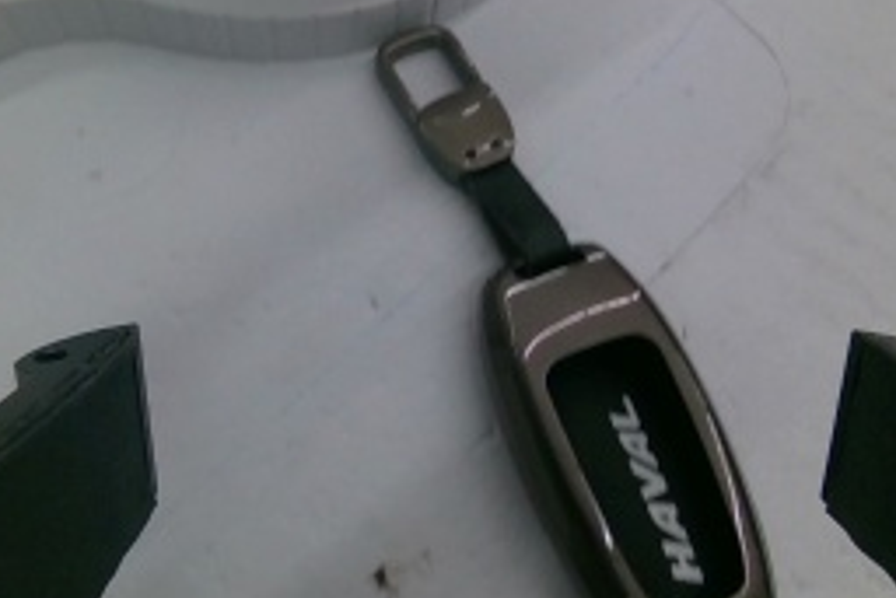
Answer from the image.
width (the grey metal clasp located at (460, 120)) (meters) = 0.021
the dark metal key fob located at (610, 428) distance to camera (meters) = 0.151
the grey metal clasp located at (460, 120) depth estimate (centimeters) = 17.7
